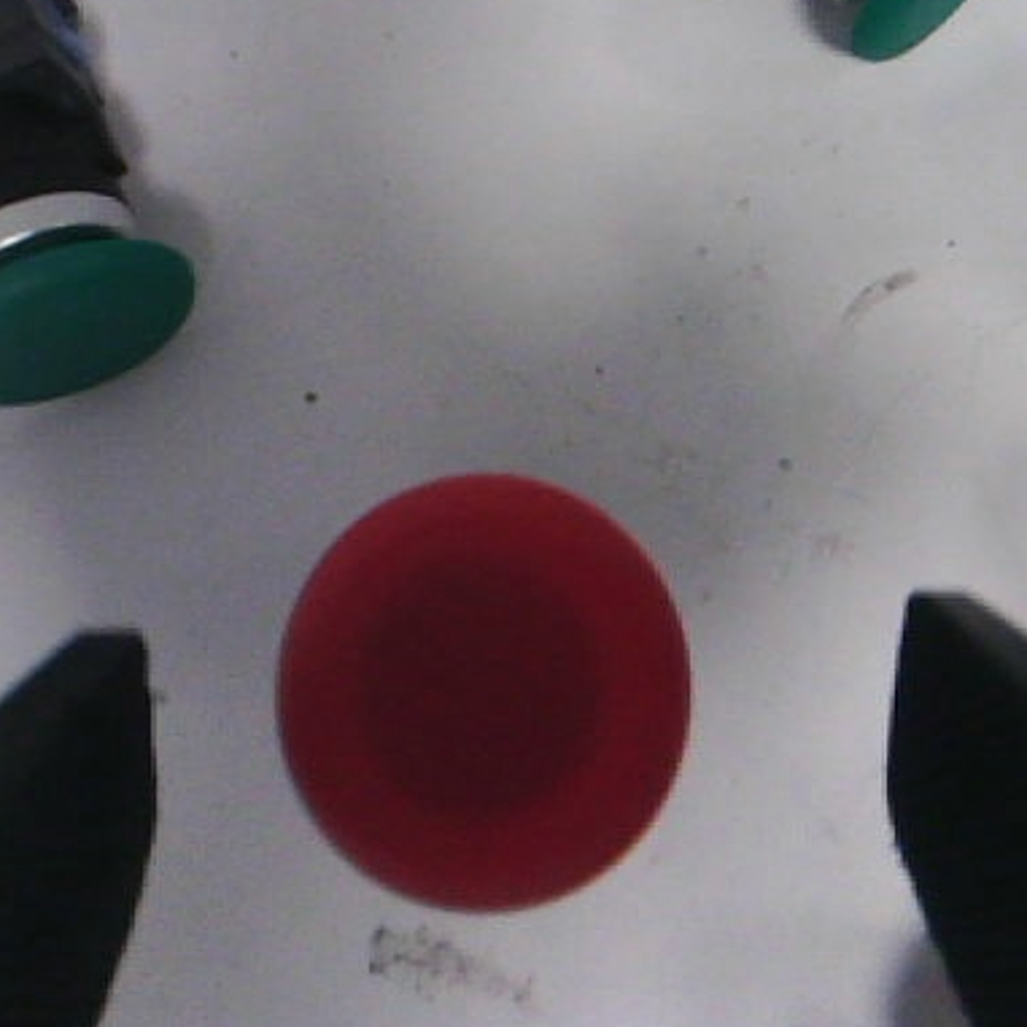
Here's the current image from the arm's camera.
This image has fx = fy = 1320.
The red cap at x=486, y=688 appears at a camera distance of 5 inches.
